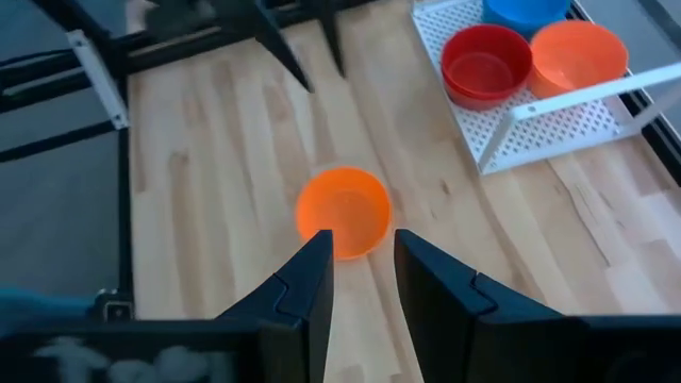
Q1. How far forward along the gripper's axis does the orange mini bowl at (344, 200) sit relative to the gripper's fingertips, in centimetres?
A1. about 34.7 cm

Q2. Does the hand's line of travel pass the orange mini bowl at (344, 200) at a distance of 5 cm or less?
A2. no

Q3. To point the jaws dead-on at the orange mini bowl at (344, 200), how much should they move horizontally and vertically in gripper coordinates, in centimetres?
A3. 0.3 cm to the left, then 12.7 cm down

